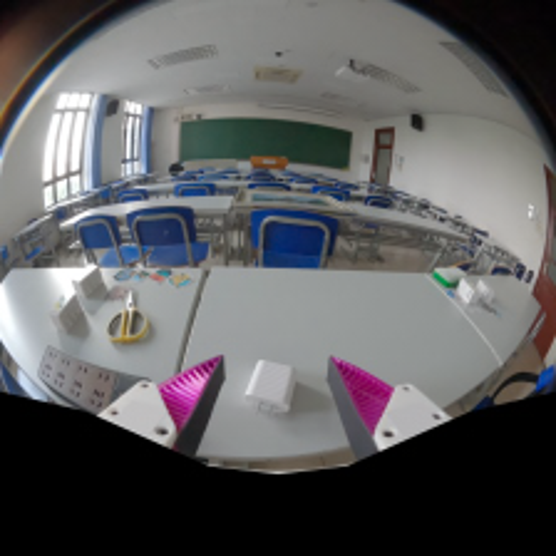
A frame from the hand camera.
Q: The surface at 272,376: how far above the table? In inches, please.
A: It's 1.0 in up.
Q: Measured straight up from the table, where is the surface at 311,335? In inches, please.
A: Its height is 0.0 in.
